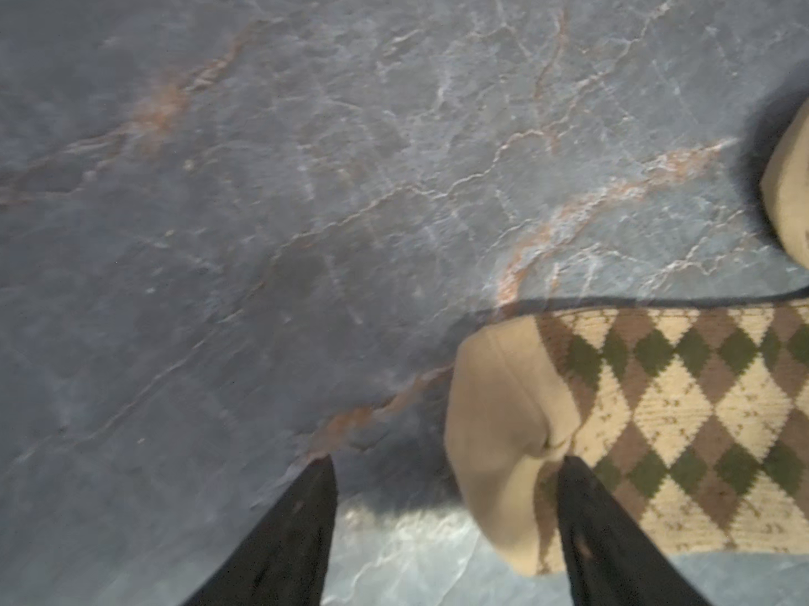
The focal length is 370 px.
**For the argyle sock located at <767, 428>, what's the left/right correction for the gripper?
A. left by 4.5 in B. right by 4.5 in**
B

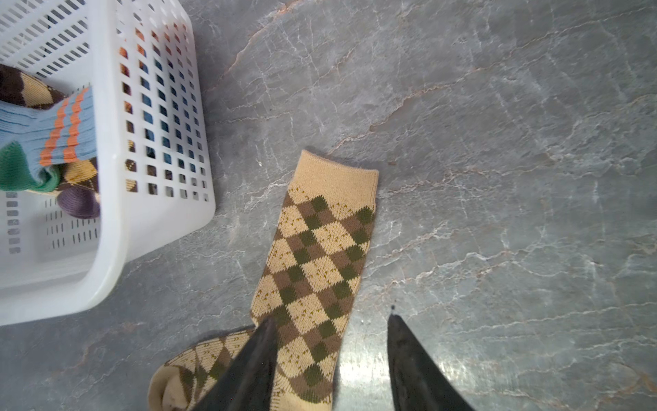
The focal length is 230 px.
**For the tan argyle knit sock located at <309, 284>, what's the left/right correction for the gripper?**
left by 0.7 in

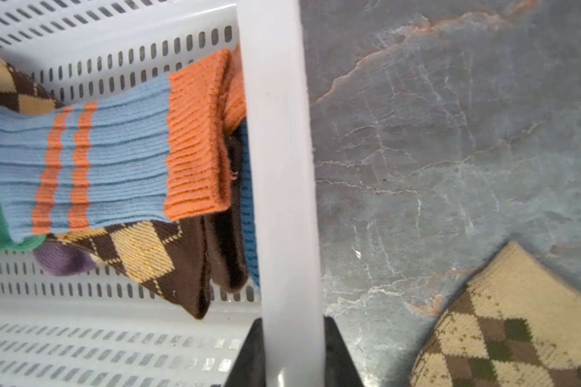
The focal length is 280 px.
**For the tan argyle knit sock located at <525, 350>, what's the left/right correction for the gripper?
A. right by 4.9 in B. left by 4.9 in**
A

